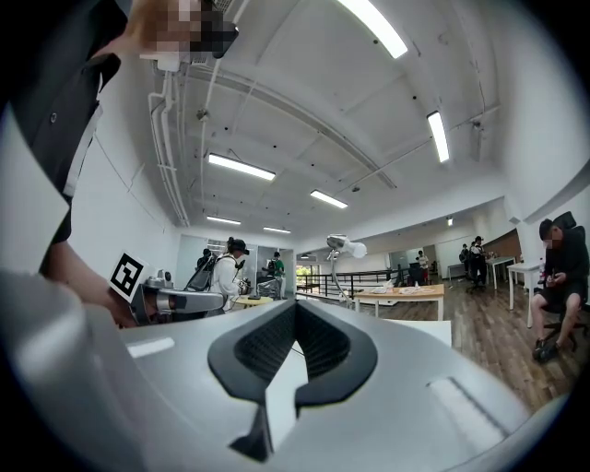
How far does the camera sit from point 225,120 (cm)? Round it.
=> Roughly 195cm from the viewpoint.
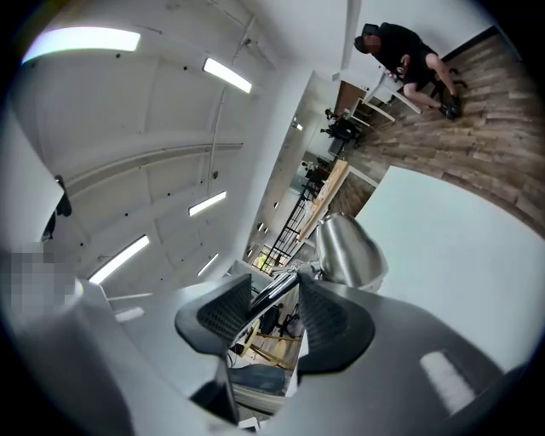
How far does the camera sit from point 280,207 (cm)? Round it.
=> Roughly 504cm from the viewpoint.
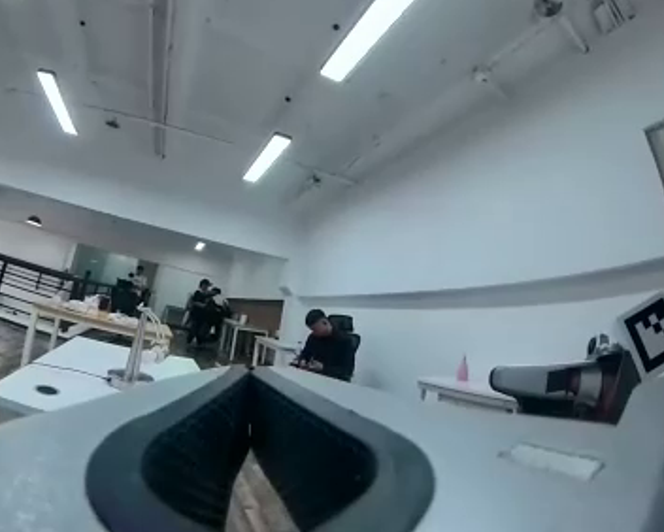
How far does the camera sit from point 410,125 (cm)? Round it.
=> Roughly 304cm from the viewpoint.
